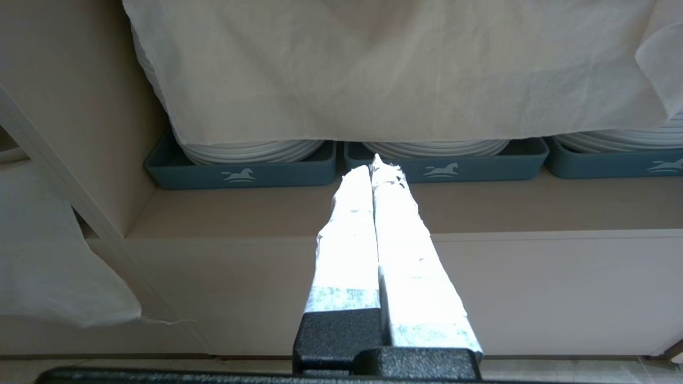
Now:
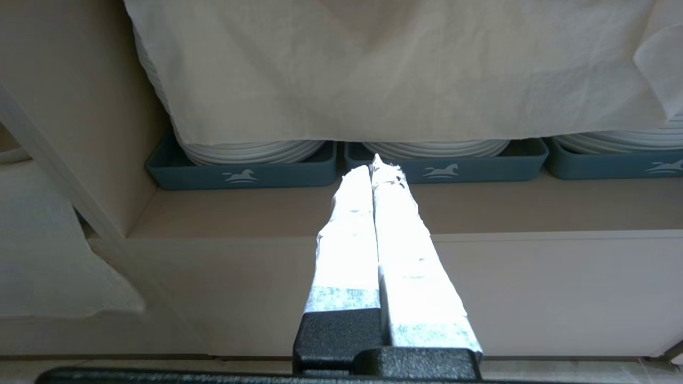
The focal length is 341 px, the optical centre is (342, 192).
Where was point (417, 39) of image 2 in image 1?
[417, 38]
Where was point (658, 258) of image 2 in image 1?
[659, 257]
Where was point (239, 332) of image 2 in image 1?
[238, 331]
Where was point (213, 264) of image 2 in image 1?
[212, 264]
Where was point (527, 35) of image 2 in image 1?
[528, 33]
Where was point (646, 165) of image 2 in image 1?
[647, 164]
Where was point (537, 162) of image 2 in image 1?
[537, 161]
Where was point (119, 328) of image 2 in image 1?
[118, 328]
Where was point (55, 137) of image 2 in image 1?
[53, 137]
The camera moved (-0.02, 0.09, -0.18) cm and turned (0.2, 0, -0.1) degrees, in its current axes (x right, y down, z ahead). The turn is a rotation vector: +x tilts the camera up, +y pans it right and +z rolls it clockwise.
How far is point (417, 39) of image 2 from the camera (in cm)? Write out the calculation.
Match in image 1: (417, 38)
Lens distortion: small
Without the rotation = (417, 38) rotated by (-0.2, 0, 0.1) degrees = (417, 40)
Disparity in y = 40 − 39 = 1 px, too small to triangulate
Depth by eye ≈ 32.0 cm
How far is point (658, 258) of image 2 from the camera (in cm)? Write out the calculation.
Match in image 1: (659, 257)
Lens distortion: too large to triangulate
Depth by eye ≈ 39.7 cm
